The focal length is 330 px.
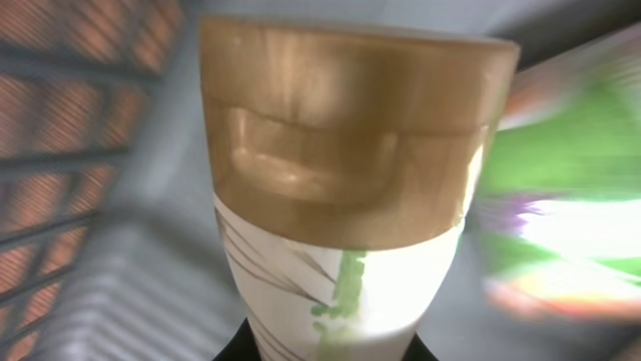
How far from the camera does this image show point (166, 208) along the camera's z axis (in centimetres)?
17.2

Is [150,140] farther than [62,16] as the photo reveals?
Yes

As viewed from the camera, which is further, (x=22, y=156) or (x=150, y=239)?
(x=150, y=239)

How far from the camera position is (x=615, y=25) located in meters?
0.12

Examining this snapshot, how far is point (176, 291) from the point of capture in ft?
0.61

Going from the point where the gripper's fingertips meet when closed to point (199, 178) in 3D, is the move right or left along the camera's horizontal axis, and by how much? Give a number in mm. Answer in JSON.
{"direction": "left", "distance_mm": 61}

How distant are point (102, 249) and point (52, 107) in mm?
95

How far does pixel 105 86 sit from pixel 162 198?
6.9 centimetres

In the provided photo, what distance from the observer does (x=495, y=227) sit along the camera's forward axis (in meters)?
0.14

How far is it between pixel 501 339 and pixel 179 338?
0.18 meters

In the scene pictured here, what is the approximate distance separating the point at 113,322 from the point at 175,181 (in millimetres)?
103

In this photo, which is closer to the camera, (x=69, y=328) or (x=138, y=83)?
(x=138, y=83)

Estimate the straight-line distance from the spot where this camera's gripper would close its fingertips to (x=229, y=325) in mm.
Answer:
115

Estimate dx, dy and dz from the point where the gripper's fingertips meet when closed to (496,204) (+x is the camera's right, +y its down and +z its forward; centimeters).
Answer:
(7.5, -2.4, 4.2)

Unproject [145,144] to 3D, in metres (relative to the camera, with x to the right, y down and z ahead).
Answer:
(-0.083, -0.018, 0.153)

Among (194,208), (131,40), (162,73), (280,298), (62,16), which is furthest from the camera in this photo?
(194,208)

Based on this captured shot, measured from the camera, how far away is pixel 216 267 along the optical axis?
17.8cm

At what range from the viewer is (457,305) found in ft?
0.53

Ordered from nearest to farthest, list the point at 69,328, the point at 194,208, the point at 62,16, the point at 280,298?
1. the point at 280,298
2. the point at 62,16
3. the point at 194,208
4. the point at 69,328

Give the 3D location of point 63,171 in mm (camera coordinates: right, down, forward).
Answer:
(-99, -4, 124)

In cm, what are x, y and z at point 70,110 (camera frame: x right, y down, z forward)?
(-8.6, -2.4, 11.0)

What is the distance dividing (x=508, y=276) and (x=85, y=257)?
0.21 metres

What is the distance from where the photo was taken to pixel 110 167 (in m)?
0.14

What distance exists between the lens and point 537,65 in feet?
0.41

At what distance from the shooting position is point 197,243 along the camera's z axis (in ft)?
0.58

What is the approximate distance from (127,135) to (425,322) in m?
0.17

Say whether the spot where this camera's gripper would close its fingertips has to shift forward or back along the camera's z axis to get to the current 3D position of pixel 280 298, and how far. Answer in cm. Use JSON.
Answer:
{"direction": "back", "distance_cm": 3.0}
